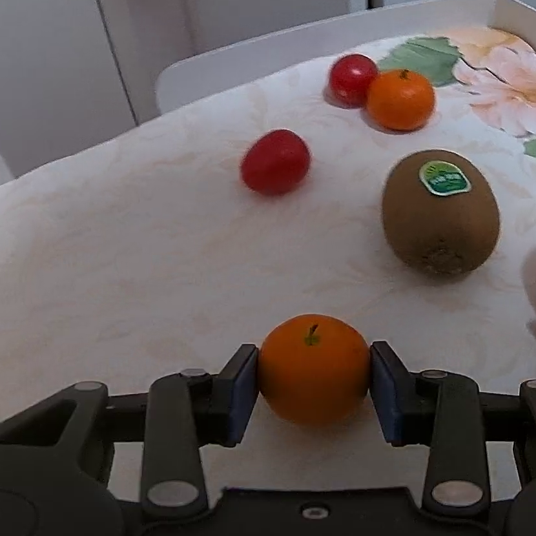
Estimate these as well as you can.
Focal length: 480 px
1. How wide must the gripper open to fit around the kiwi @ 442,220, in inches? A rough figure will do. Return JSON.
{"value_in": 2}
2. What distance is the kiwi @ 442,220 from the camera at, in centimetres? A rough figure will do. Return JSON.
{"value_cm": 18}
